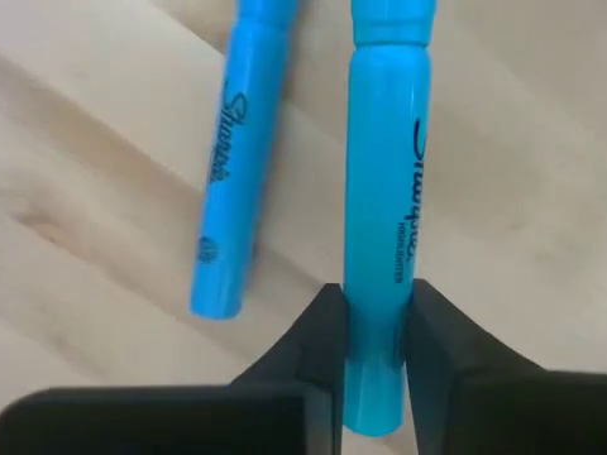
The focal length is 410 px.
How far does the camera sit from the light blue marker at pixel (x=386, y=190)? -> Somewhere near 85 millimetres.
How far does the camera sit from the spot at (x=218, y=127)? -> Somewhere near 122 millimetres.
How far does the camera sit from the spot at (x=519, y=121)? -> Somewhere near 126 millimetres.
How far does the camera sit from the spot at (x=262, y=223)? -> Somewhere near 147 millimetres.
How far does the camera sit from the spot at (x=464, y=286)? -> Somewhere near 145 millimetres.
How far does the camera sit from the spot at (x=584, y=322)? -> Somewhere near 144 millimetres.
